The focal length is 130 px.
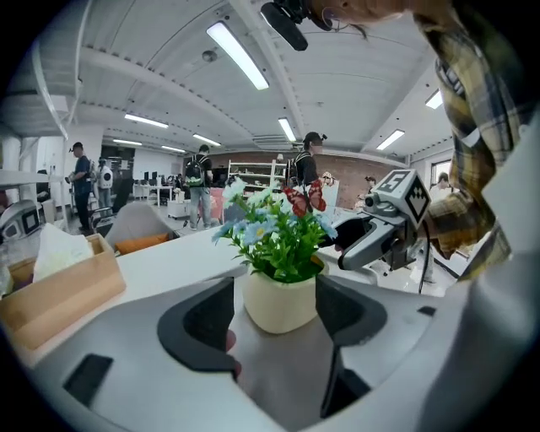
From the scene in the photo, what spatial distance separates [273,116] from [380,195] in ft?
11.662

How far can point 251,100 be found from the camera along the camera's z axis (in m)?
2.132

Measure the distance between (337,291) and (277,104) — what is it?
3.270 metres

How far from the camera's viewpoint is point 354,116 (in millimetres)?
2140

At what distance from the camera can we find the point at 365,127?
8.058 ft

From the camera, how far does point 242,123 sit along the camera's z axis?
3127 millimetres

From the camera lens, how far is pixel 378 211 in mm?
187

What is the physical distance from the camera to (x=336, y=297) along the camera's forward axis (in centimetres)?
7.0

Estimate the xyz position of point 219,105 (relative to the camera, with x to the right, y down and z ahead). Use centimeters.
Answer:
(-117.7, -251.3, 221.8)

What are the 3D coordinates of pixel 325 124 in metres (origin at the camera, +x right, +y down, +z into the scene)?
(1.412, -2.424, 2.795)

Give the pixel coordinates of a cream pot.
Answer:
[280,299]

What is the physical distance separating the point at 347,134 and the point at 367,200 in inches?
166.87

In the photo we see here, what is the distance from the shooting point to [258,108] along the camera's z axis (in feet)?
7.931

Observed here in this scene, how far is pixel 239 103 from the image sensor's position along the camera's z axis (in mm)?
2212
